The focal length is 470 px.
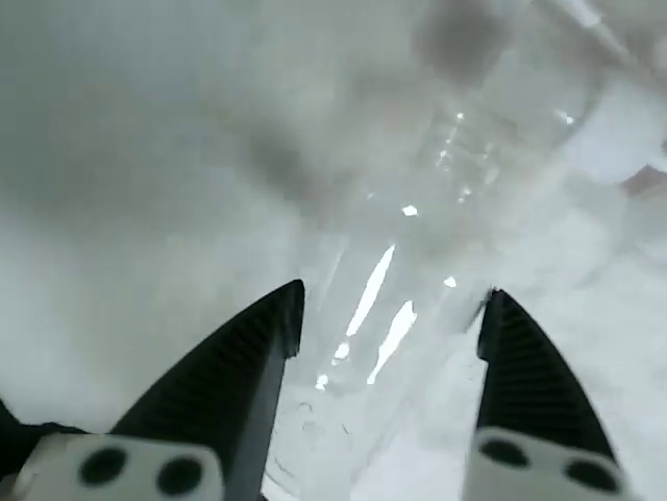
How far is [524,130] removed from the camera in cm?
12.6

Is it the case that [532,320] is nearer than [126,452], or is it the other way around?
[126,452]

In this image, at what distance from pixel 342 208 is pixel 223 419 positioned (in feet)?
0.23

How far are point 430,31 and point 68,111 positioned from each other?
3.85 inches

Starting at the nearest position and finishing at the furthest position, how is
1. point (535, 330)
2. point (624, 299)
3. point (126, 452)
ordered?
1. point (126, 452)
2. point (535, 330)
3. point (624, 299)

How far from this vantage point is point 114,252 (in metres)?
0.15

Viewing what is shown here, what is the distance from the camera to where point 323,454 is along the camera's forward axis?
193 mm

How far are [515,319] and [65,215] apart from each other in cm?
13.3

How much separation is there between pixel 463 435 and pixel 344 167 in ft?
0.38

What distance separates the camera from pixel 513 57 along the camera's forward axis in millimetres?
116

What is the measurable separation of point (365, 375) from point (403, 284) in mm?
41

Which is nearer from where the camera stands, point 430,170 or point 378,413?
point 430,170

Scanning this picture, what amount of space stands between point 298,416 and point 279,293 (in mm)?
75

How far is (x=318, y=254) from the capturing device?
14.7 cm

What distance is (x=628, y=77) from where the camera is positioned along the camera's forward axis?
0.12m

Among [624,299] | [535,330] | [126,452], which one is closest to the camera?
[126,452]

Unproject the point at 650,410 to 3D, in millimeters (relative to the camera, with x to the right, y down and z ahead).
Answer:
(109, 57, 167)

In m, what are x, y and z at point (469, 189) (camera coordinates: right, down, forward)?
(0.036, -0.018, 0.135)

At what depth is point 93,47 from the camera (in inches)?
4.71

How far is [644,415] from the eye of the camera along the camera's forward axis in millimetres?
169

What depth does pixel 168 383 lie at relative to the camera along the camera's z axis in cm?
9.6

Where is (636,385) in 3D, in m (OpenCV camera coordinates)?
(0.101, 0.046, 0.163)
